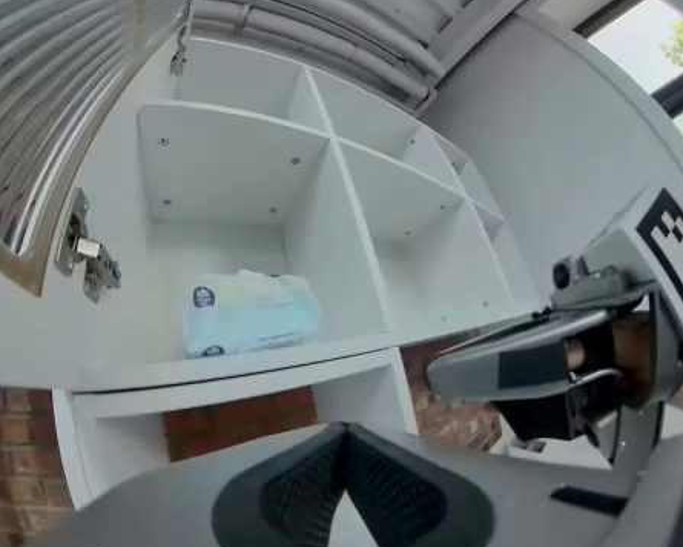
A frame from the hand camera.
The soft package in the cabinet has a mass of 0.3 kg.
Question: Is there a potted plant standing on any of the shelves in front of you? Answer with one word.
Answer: No

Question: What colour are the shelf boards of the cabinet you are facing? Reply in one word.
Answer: White

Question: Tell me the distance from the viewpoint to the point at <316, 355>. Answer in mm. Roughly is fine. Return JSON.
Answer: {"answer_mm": 188}

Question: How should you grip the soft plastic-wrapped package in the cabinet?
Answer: Grip it gently around its middle so the soft wrapping isn't crushed or torn.

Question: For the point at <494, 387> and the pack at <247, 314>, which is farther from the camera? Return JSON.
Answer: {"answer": "pack at <247, 314>"}

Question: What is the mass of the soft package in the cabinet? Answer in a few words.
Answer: 0.3 kg

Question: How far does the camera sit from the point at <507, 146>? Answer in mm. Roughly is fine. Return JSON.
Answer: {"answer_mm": 967}

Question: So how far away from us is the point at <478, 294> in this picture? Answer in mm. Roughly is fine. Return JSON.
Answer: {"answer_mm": 531}

